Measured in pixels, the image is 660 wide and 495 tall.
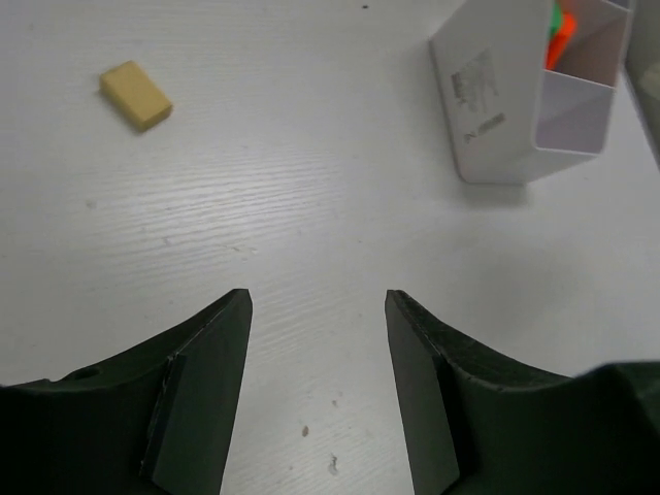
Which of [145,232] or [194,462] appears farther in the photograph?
[145,232]

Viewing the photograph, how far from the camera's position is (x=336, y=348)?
0.257 m

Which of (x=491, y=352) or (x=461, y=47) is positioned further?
(x=461, y=47)

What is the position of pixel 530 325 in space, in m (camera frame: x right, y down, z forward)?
(0.170, 0.062, 0.345)

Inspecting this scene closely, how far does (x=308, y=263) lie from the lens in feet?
0.854

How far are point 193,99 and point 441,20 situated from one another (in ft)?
0.860

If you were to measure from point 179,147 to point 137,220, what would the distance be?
0.166 feet

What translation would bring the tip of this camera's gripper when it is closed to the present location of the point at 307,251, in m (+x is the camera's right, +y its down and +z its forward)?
(-0.010, -0.018, 0.113)

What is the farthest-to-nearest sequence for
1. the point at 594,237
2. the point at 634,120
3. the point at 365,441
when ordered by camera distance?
the point at 634,120
the point at 594,237
the point at 365,441

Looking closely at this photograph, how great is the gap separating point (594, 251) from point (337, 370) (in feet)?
1.054

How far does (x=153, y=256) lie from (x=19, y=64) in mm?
120

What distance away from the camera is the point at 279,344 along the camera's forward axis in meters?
0.240

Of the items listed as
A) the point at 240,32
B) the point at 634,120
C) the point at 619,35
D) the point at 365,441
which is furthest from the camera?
the point at 634,120

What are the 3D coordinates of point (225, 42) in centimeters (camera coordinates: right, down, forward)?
(-7.2, -14.0, 26.6)

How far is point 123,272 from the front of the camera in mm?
210

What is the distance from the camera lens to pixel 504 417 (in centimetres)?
4.9

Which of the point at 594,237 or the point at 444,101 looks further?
the point at 594,237

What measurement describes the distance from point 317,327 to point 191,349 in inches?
6.58

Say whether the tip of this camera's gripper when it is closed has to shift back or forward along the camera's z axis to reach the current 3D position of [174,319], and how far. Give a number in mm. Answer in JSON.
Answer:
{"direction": "forward", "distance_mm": 67}

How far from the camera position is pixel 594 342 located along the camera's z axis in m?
0.382

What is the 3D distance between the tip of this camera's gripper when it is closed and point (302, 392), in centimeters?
11.4

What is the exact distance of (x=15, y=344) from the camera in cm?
18.3

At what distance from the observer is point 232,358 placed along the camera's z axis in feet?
0.407

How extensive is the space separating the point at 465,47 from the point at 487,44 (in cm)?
2.3

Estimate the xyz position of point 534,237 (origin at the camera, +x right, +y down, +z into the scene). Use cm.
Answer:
(18.8, -1.5, 37.3)

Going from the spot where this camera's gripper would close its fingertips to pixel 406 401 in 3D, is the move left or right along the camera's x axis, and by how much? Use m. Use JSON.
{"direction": "right", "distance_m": 0.026}

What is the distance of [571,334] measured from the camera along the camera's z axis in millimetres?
369
